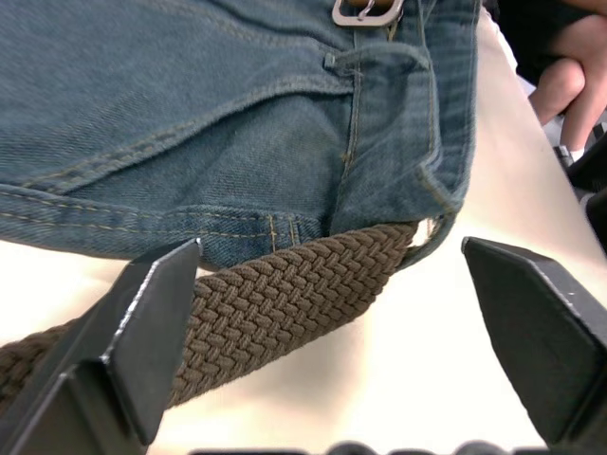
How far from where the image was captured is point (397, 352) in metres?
0.125

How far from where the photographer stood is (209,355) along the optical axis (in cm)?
9.9

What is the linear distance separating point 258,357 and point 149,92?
0.115 m

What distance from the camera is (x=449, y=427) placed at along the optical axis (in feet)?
0.384

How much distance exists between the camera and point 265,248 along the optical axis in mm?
129

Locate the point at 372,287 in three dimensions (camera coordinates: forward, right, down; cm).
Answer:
(12.0, 2.2, 2.0)

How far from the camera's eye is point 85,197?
4.83 inches

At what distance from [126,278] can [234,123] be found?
0.101 meters

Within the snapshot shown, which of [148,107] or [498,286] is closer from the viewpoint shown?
[498,286]

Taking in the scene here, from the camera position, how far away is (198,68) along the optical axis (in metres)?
0.169

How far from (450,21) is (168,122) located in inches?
6.22

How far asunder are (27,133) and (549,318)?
0.518 ft

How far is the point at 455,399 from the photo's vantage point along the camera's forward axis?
122mm

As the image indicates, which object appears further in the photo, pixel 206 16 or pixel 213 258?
pixel 206 16

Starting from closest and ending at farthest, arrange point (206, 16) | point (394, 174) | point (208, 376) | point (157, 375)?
point (157, 375)
point (208, 376)
point (394, 174)
point (206, 16)

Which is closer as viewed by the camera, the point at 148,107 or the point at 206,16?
the point at 148,107

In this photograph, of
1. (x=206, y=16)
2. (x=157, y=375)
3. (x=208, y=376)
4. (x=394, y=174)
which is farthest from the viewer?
(x=206, y=16)

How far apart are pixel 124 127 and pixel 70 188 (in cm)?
3.2

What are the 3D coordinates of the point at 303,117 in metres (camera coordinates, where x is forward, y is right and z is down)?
(0.168, 0.001, -0.049)

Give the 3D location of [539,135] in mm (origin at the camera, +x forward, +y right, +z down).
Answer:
(238, 153, -59)

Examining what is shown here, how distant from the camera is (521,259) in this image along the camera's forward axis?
0.077 metres

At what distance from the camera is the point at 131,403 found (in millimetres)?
61

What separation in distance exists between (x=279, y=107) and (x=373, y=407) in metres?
0.124
